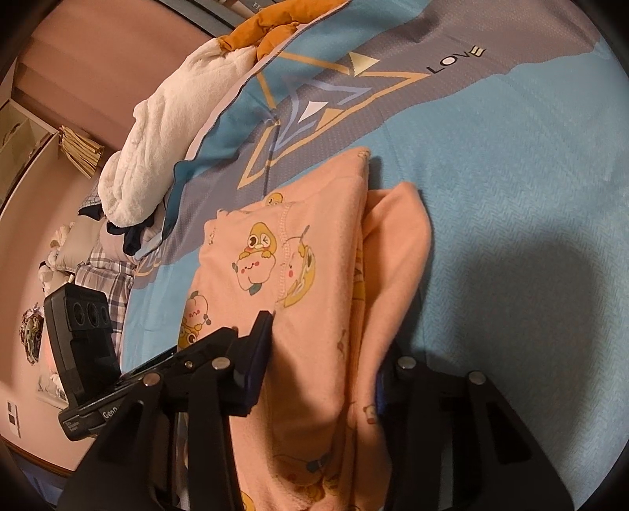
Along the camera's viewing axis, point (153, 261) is 56cm out.
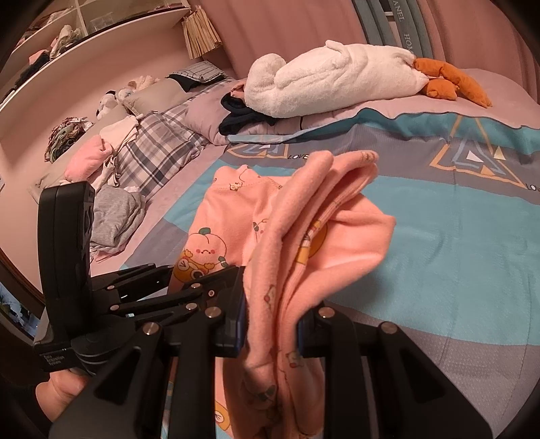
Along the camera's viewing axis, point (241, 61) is 115cm out.
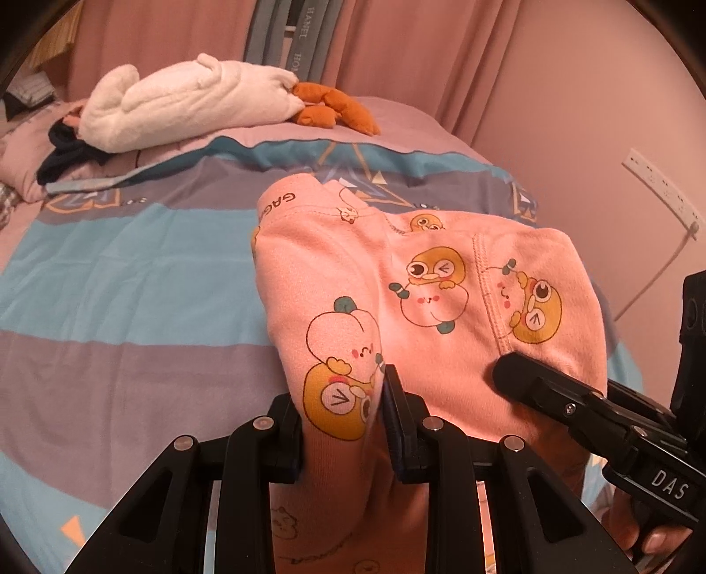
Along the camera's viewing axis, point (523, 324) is 11cm out.
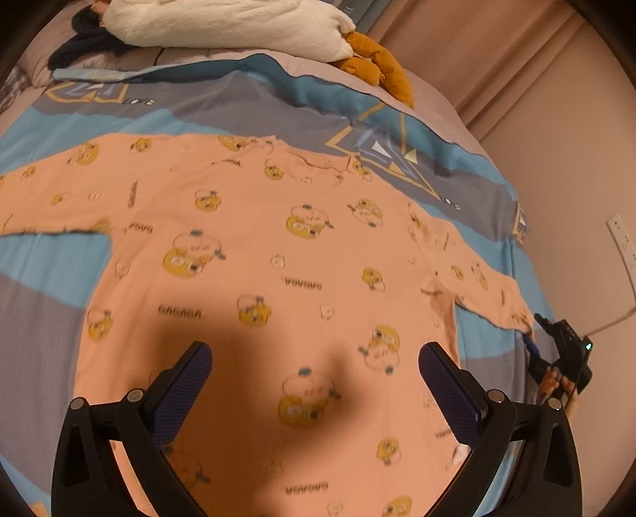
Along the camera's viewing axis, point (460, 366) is 23cm out.
